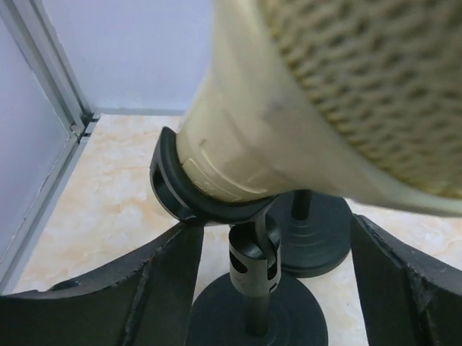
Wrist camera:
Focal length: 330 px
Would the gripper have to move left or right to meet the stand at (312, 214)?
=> For alignment with the stand at (312, 214), the direction of travel is right.
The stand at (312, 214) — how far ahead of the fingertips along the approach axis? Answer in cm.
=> The forward offset of the stand at (312, 214) from the gripper's fingertips along the approach axis is 10.4 cm.
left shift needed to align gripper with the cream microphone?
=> No
